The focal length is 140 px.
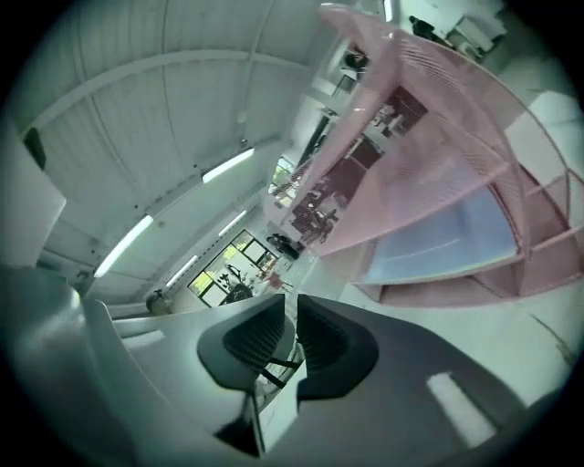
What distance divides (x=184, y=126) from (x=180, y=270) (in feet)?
11.837

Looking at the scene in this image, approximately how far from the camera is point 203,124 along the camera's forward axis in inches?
60.94

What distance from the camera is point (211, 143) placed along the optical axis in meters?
1.944

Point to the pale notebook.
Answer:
(447,239)

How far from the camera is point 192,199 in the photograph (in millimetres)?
2524

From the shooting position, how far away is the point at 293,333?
0.717m

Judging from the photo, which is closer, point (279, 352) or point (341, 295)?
point (341, 295)

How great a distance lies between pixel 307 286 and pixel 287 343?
0.637m

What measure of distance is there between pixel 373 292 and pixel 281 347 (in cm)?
68.1

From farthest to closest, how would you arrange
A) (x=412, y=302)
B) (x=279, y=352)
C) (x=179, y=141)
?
(x=179, y=141), (x=279, y=352), (x=412, y=302)

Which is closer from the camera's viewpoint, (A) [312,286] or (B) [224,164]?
(A) [312,286]

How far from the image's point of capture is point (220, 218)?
393.2 cm

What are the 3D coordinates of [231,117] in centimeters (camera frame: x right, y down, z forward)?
(-103.0, -187.4, 184.4)

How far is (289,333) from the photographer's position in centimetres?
70.2

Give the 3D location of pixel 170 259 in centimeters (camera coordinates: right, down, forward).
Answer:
(-331.9, 83.9, 299.0)

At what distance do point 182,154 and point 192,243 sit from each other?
2599 mm

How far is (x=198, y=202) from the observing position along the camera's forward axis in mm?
2742

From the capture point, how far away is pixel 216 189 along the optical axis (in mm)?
3025
